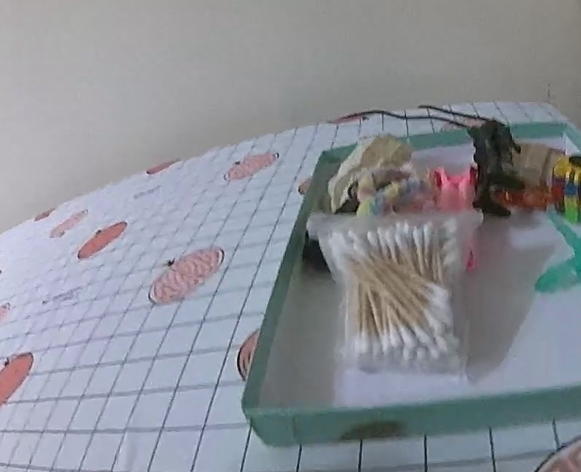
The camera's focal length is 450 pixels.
Relative to pixel (434, 313), how far back does pixel (366, 0) sit?
[A] 1.184 m
[B] 0.680 m
[C] 0.390 m
[D] 2.061 m
C
Relative to pixel (382, 245), how far back does pixel (338, 154) sit?
[A] 0.374 m
[B] 0.201 m
B
Relative to pixel (162, 411), how far back does pixel (228, 285) sit?
[A] 0.185 m
[B] 0.087 m
[C] 0.828 m
[D] 0.391 m
B
How far does pixel (162, 411) sit from pixel (249, 298)?
[A] 0.101 m
[B] 0.144 m
[C] 0.205 m
[D] 0.071 m
A
How far from the camera would you say pixel (249, 298) is?
[A] 0.603 m
[B] 0.314 m
B
